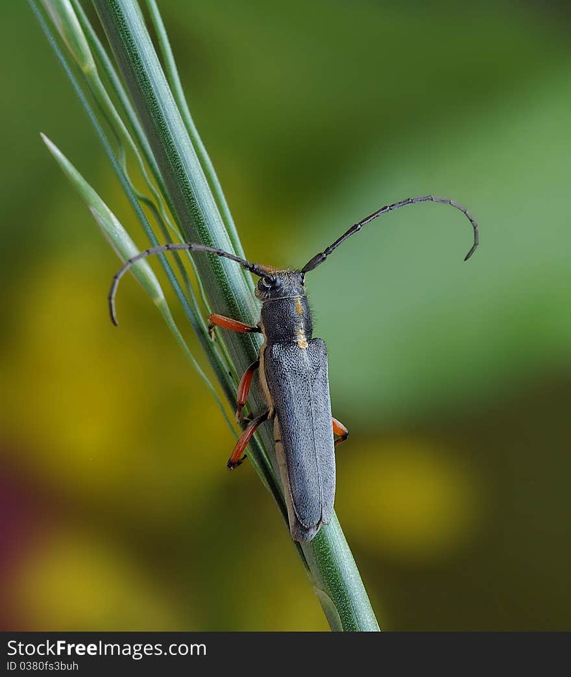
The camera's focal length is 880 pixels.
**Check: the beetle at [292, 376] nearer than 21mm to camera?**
Nope.

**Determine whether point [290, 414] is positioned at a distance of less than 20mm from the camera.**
Nope.

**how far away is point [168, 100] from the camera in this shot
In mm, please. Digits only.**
25

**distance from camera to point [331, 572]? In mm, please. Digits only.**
26

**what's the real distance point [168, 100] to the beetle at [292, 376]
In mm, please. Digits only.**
12

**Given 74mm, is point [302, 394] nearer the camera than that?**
Yep.

